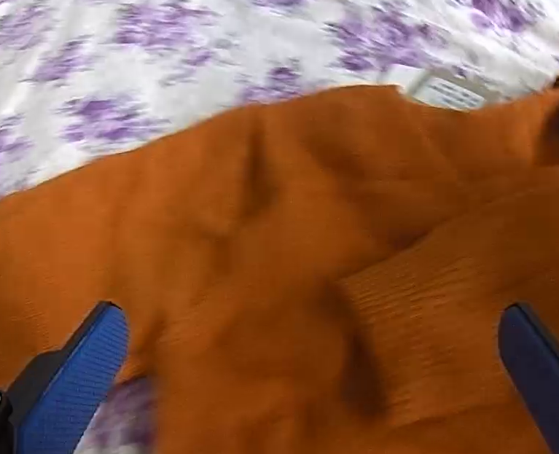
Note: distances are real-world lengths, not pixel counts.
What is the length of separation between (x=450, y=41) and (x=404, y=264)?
0.568 feet

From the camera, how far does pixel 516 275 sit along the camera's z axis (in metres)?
0.153

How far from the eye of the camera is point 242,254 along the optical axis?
0.183 metres

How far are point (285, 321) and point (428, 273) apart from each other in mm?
57

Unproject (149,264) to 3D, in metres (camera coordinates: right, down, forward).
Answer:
(-0.056, 0.017, 0.189)

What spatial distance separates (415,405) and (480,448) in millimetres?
28

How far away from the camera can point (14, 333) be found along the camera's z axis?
163 millimetres

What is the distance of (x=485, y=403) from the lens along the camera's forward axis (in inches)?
5.21

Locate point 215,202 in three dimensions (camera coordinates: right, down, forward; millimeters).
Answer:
(-30, -11, 206)

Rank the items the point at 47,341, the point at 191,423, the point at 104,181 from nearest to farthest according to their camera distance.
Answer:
the point at 191,423 < the point at 47,341 < the point at 104,181

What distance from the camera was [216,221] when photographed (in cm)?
20.0

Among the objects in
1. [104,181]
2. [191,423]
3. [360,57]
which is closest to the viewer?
[191,423]

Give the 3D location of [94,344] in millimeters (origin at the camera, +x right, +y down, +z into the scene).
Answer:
(-43, 28, 95)

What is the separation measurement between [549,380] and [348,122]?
6.33 inches

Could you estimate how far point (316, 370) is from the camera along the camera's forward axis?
0.490 ft

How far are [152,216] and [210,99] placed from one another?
3.51 inches

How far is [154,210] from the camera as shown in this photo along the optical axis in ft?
0.675

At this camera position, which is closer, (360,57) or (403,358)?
(403,358)

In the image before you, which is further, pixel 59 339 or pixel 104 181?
pixel 104 181

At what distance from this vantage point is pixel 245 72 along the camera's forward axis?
0.267m

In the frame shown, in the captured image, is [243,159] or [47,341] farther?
[243,159]

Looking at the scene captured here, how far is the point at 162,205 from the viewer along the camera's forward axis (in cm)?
20.7

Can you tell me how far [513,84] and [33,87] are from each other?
31.6 cm
